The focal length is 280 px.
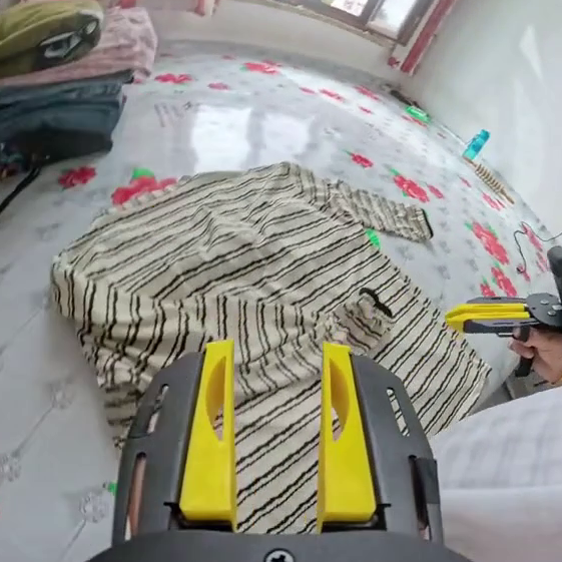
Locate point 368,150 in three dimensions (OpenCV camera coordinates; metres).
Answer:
(0.331, -0.521, 1.037)

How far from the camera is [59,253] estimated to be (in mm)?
402

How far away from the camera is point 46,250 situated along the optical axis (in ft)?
1.342

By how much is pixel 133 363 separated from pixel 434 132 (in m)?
2.355

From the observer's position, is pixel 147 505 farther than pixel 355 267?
No

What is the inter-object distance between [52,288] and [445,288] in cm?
84.0

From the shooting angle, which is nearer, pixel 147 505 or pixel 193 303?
pixel 147 505

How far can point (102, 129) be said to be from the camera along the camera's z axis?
56.5 cm

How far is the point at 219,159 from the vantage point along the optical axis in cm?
69.9

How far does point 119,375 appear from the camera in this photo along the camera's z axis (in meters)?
0.312

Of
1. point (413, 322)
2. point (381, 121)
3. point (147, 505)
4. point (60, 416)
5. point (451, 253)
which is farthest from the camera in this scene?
point (381, 121)

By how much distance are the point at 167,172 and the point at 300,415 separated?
586 millimetres

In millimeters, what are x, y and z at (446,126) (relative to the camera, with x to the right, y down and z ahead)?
(1376, -1399, 2041)

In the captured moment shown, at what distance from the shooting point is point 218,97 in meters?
0.988

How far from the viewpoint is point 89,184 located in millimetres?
534

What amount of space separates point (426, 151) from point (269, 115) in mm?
918

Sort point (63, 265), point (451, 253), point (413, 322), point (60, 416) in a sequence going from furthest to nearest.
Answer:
1. point (451, 253)
2. point (413, 322)
3. point (63, 265)
4. point (60, 416)

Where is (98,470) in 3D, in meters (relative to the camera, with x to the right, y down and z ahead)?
(-0.229, 0.216, 0.247)

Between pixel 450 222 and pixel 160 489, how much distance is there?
1.108 meters

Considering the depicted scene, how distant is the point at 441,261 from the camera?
724 millimetres

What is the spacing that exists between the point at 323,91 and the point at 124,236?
4.865 ft

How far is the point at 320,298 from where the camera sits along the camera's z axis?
48.6 cm

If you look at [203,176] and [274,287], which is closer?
[274,287]
